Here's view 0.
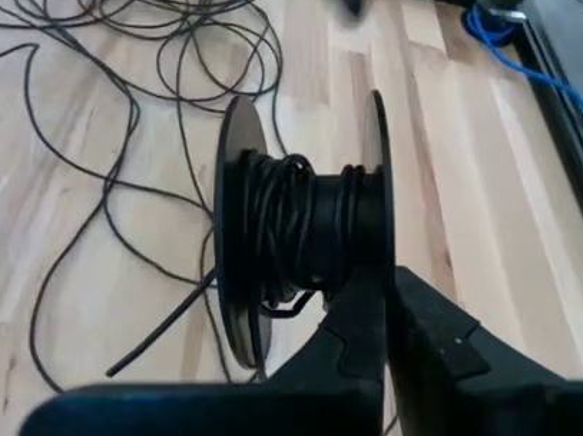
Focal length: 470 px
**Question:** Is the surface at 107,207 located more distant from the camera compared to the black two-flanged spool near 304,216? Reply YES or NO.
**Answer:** YES

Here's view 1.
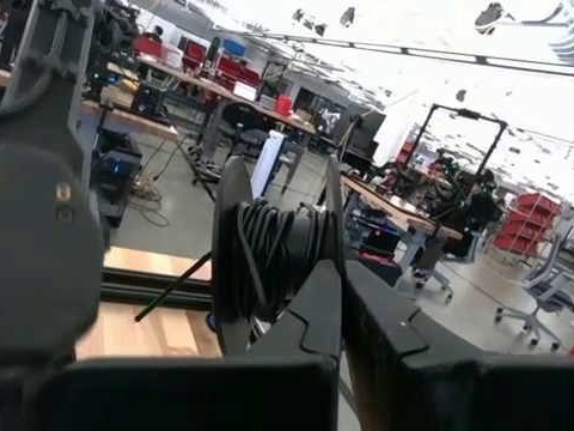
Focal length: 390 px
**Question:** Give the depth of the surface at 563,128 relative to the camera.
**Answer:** I'd estimate 456.3 cm.

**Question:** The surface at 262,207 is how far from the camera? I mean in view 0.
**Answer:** The depth is 11.5 cm.

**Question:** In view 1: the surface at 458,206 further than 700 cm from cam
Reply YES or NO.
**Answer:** NO

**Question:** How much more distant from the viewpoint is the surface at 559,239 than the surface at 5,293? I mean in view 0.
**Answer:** 9.8 cm.

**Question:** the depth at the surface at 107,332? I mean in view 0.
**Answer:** That's 25.9 cm.

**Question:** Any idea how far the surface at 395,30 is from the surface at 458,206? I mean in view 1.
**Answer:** I get 270.6 cm.

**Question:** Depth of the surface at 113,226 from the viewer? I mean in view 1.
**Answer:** It's roughly 259.4 cm from the lens.

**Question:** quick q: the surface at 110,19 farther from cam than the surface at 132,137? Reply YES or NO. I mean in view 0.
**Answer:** YES

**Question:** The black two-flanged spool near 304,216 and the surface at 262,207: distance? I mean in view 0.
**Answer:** Roughly 1.0 cm.

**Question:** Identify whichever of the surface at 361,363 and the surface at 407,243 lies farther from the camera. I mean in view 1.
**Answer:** The surface at 407,243 is further away.

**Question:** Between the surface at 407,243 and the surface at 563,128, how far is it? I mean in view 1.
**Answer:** That's roughly 291.7 cm.

